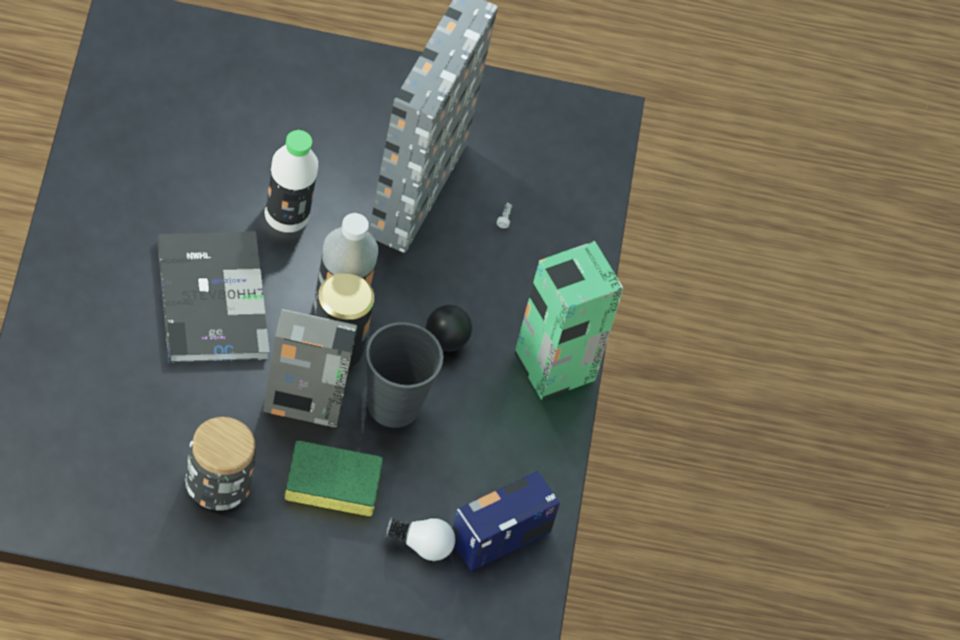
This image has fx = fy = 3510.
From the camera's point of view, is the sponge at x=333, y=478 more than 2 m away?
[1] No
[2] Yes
2

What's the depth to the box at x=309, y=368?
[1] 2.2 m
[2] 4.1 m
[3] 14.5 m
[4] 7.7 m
2

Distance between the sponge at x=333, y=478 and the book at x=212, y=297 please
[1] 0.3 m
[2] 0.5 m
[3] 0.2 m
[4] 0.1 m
1

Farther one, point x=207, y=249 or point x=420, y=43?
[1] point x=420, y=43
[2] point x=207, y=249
1

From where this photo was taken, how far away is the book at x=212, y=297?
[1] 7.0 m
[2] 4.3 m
2

